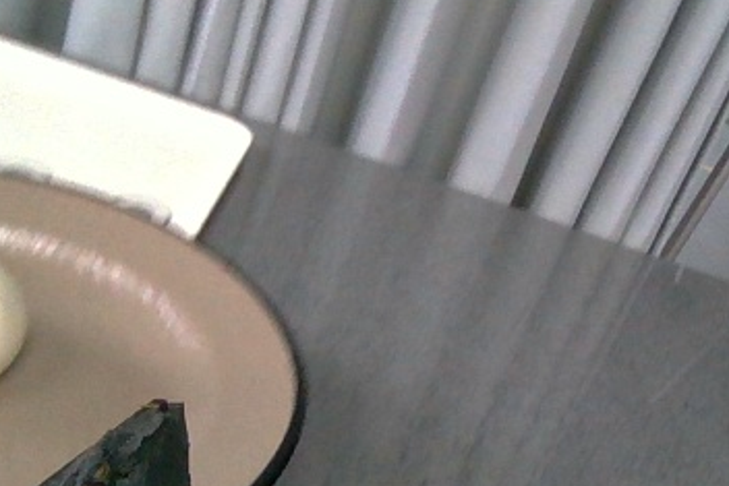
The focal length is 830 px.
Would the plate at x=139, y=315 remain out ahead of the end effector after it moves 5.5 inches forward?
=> yep
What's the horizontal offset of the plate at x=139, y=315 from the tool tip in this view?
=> left by 5.1 inches
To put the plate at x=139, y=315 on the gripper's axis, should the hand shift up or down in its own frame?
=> down
